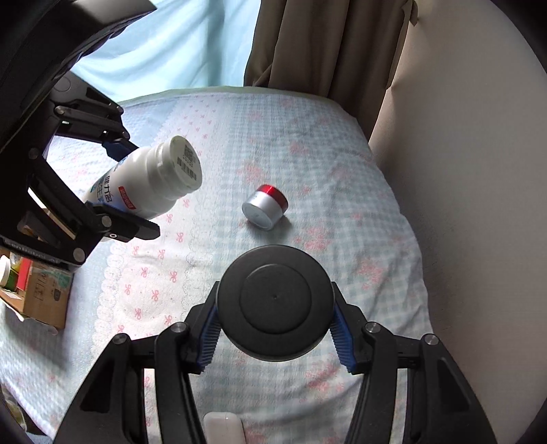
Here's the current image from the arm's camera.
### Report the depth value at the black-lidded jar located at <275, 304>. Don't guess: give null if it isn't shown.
3.1 inches.

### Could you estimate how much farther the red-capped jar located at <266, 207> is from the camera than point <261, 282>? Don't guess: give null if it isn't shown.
7.4 inches.

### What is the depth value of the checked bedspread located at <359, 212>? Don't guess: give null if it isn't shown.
13.1 inches.

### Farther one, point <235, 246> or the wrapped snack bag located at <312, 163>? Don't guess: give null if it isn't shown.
null

